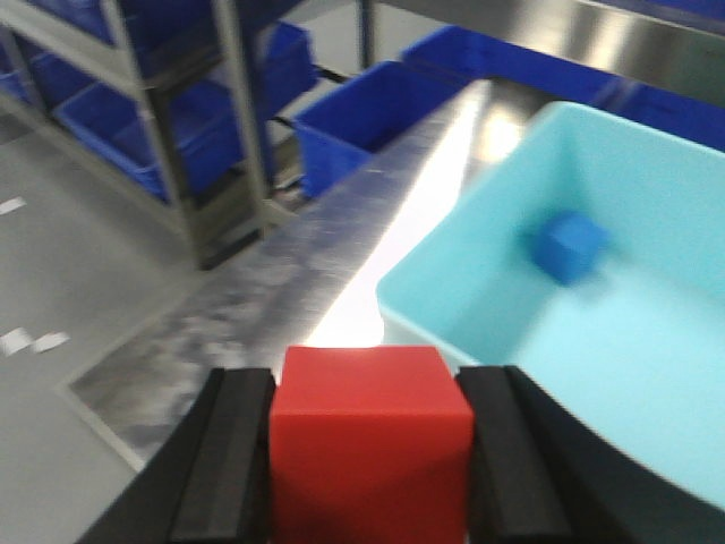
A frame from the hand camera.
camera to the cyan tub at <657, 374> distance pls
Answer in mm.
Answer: That's 360 mm.
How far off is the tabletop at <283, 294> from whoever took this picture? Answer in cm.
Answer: Depth: 41.1 cm.
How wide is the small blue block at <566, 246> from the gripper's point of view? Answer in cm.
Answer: 5.2 cm, roughly.
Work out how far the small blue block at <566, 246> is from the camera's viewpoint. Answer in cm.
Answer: It's about 39.5 cm away.
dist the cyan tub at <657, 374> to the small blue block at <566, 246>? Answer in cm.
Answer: 9.9 cm or so.
